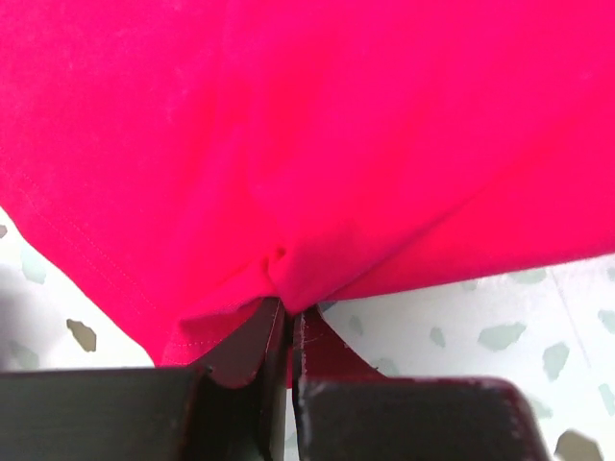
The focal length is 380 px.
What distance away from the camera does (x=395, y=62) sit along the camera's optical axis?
0.437ft

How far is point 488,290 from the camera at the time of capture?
13.8cm

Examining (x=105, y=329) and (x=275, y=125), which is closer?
(x=275, y=125)

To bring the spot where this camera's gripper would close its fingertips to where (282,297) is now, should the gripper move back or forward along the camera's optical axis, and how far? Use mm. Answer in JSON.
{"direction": "back", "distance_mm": 20}

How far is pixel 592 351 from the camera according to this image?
0.438ft

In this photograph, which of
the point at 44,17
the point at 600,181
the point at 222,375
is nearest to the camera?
the point at 222,375

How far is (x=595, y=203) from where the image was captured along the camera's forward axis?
0.126m

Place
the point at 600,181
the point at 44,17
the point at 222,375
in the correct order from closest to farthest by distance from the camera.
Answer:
the point at 222,375, the point at 600,181, the point at 44,17

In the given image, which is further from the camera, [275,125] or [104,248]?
[104,248]

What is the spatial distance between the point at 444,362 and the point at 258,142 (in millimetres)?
110

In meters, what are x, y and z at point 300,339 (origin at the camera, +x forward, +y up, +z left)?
(0.092, -0.026, 0.003)

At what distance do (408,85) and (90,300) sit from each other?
0.161 metres

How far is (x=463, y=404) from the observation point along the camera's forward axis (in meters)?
0.032

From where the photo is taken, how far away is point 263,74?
0.136m

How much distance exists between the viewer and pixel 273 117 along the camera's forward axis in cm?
13.8

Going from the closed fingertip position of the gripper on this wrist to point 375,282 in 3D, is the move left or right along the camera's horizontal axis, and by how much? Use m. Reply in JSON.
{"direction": "right", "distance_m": 0.031}

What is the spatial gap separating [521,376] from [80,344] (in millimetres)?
191

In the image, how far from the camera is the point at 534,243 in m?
0.130

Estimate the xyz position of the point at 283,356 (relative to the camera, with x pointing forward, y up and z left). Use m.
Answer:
(0.083, -0.027, 0.007)

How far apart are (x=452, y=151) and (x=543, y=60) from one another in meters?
0.042

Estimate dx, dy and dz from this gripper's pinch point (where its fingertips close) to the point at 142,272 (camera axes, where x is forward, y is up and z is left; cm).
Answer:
(1.1, 0.8, 6.5)

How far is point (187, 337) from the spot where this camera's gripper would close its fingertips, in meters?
0.046

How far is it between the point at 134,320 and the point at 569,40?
0.195 m

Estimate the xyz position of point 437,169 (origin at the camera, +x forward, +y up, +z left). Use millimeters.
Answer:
(135, 23, -45)

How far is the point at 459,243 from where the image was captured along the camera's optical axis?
13.6 cm

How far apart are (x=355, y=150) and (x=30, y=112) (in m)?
0.142

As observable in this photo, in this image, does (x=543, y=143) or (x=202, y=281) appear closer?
(x=543, y=143)
